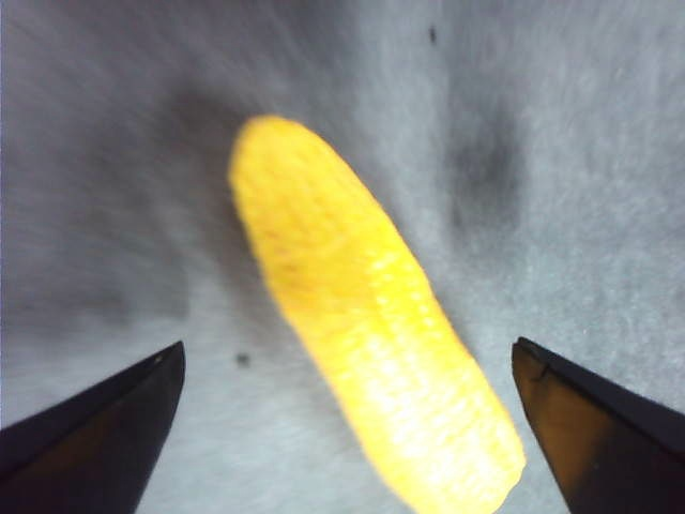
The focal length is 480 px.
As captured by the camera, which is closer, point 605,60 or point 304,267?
point 304,267

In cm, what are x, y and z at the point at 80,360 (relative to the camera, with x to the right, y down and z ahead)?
(-7.7, 2.9, 13.9)

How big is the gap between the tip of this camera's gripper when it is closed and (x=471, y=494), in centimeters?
5.0

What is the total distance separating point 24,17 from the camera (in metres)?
0.126

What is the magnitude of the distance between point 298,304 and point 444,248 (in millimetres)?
66

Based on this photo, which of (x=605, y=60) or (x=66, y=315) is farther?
(x=605, y=60)

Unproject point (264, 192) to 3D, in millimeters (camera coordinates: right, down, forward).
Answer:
(-21, -16, 119)

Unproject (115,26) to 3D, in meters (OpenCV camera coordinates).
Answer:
(-0.064, -0.063, 0.132)

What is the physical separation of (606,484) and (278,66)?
13.3 centimetres

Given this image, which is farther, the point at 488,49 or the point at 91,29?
the point at 488,49

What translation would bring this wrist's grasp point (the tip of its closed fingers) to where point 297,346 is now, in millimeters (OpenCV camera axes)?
(-17, 2, 24)

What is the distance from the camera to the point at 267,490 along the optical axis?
16.0 centimetres

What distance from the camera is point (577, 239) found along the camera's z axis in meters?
0.184

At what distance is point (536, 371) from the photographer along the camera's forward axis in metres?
0.118

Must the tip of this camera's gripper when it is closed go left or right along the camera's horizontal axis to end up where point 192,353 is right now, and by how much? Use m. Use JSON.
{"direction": "left", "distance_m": 0.048}

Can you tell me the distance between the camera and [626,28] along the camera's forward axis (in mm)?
180

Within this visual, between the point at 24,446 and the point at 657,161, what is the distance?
21.7 centimetres

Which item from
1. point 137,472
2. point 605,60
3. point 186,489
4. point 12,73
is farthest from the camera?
point 605,60

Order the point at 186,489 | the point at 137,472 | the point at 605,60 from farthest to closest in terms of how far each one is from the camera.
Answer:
the point at 605,60, the point at 186,489, the point at 137,472

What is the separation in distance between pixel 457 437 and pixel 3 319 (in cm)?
12.6

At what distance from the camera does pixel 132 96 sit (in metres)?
0.135

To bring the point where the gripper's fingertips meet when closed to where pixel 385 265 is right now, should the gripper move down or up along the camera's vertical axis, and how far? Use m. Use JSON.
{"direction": "up", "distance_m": 0.025}

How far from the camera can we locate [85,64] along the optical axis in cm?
13.1

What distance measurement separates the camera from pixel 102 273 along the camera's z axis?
0.451 ft

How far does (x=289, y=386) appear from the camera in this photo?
0.158m

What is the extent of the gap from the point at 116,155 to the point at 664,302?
0.209 metres

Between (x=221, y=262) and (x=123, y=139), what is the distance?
43 mm
